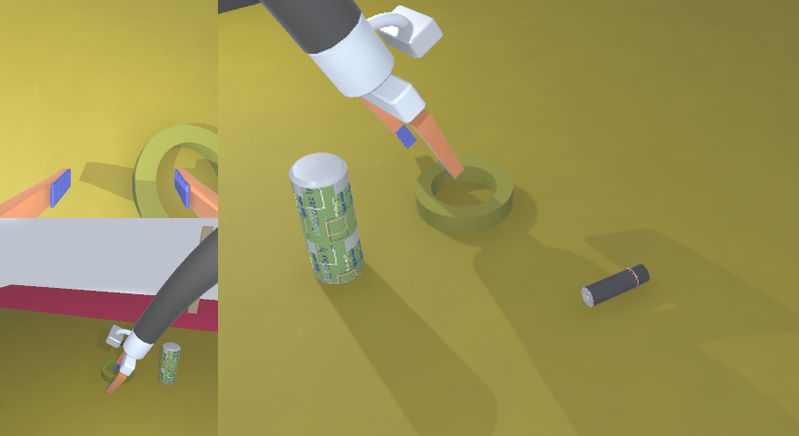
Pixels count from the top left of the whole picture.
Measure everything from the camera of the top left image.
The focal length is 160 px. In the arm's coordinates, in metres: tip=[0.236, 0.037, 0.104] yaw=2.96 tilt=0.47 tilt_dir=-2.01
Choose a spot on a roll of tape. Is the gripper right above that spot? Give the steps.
Roll of tape: at (209, 148)
Going straight down, the gripper lands at: (121, 178)
Offset right in the picture ≈ 0.087 m
Offset up in the picture ≈ 0.028 m
Picture right, in the arm's axes = (cos(yaw), sin(yaw)) = (cos(2.96), sin(2.96)) = (-0.984, 0.181)
Picture up, in the arm's axes = (-sin(yaw), cos(yaw)) = (-0.181, -0.984)
Move = offset right × picture right + offset up × picture up = 0.087 × (-0.984, 0.181) + 0.028 × (-0.181, -0.984) = (-0.091, -0.012) m
New position = tip + move = (0.236, 0.037) + (-0.091, -0.012) = (0.145, 0.025) m
Distance to move = √((-0.091)² + (-0.012)²) = 0.092 m
Lined up (within 0.02 m)? 0.092 ≥ 0.02, so no
